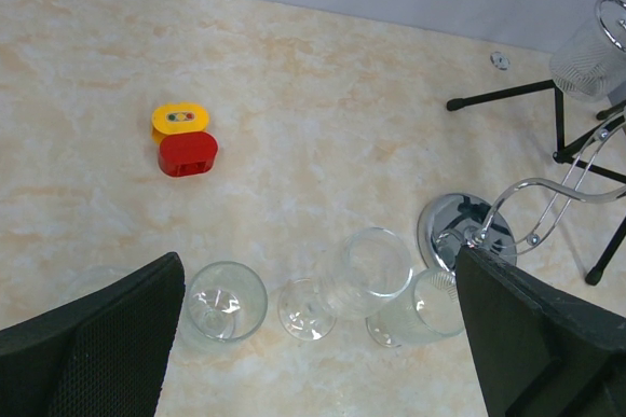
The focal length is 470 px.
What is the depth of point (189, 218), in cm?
51.6
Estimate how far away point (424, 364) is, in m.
0.540
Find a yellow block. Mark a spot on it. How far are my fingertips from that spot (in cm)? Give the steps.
Where the fingertips would meet: at (326, 260), depth ≈ 14.9 cm
Yellow block: at (182, 117), depth ≈ 52.9 cm
Forward = object depth − fingertip depth = 52.9 − 14.9 = 38.0 cm
Right of the fingertips ≈ -16.3 cm
Down from the fingertips ≈ -11.2 cm
Total distance = √(forward² + right² + down²) = √(38.0² + (-16.3)² + (-11.2)²) = 42.8 cm
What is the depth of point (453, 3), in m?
0.766
